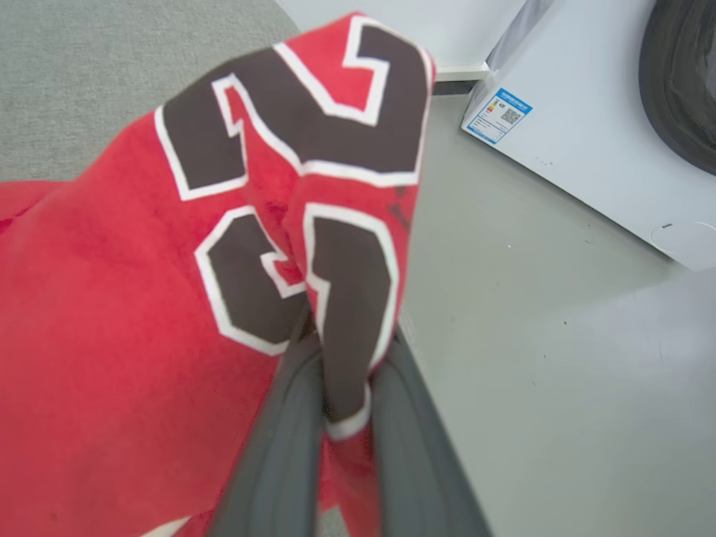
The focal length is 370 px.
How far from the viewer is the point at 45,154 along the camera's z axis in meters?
0.165

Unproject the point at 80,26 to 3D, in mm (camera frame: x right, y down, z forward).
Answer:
(-164, -144, 200)

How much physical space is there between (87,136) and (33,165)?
0.029 metres

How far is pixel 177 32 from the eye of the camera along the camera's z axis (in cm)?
22.3

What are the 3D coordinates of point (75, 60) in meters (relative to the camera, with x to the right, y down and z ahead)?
(-0.158, -0.116, 0.190)

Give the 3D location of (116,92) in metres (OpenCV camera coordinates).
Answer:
(-0.133, -0.098, 0.191)

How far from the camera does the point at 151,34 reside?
215 millimetres

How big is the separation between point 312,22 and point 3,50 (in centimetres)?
46.0

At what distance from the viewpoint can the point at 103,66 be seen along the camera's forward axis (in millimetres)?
194

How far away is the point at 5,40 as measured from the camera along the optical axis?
0.592 ft

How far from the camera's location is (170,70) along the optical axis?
0.210 metres

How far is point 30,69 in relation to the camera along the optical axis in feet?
0.586

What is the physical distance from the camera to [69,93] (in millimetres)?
181

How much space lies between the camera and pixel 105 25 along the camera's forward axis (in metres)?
0.206
